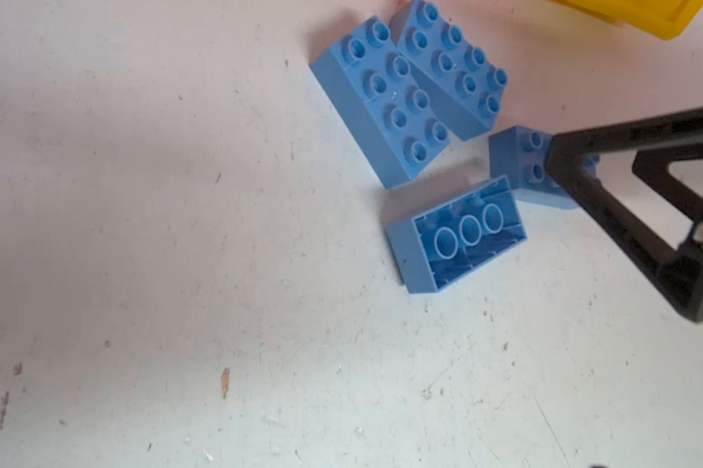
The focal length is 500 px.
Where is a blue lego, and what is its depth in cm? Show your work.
Location: (462, 234)
Endpoints: (443, 204), (473, 270)
Apparent size = sqrt((473 - 443)^2 + (270 - 204)^2) = 72 px
Physical size: about 3.1 cm
Distance from the camera = focal length * physical size / apparent size = 500 * 3.1 / 72 = 21.5 cm
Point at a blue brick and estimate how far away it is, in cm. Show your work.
Location: (462, 83)
Endpoints: (394, 17), (495, 119)
Apparent size = sqrt((495 - 394)^2 + (119 - 17)^2) = 144 px
Physical size: about 6.6 cm
Distance from the camera = focal length * physical size / apparent size = 500 * 6.6 / 144 = 22.9 cm
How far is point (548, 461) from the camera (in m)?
0.257
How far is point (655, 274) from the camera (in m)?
0.177
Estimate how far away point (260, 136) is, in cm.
20.4
